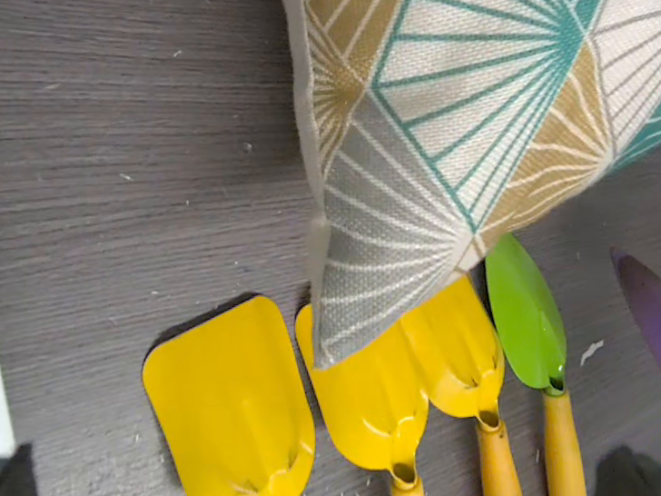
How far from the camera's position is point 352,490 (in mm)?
355

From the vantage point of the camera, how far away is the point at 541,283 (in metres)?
0.442

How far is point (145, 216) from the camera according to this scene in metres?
0.264

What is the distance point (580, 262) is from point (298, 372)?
0.267 metres

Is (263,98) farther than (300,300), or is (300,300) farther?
(300,300)

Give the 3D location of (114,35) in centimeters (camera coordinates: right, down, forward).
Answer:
(-9.2, -8.5, 24.6)

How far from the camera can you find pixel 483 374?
1.253ft

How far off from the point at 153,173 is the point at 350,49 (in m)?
0.106

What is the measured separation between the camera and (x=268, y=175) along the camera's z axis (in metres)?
0.301

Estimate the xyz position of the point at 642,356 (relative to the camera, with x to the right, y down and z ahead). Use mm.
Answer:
(264, 82, 552)

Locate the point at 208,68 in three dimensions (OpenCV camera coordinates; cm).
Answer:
(-5.7, -7.9, 27.4)

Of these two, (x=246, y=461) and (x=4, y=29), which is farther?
(x=246, y=461)

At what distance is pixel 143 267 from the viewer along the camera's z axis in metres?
0.266

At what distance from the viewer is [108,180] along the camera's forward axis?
0.824 ft

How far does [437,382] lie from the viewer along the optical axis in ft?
1.184

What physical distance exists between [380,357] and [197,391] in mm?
100

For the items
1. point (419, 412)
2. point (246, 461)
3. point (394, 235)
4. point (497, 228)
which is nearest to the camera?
point (394, 235)

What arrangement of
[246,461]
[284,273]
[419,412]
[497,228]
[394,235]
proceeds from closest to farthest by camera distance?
[394,235] < [497,228] < [246,461] < [284,273] < [419,412]

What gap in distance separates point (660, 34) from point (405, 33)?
0.112 m

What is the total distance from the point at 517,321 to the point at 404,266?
0.712ft

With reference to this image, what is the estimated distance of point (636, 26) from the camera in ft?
0.752

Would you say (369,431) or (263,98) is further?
(369,431)

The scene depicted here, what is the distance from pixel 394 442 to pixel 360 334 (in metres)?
0.120
